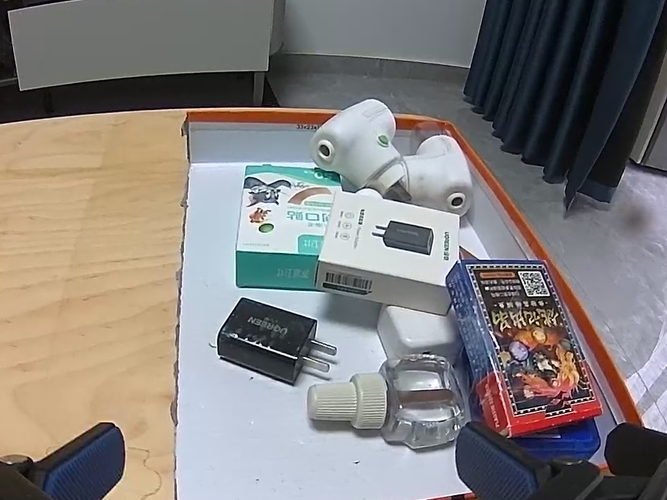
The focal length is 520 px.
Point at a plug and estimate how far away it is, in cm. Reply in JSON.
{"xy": [265, 338], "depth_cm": 27.3}
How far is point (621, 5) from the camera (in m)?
0.89
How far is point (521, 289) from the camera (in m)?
0.25
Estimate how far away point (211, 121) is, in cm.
40.6
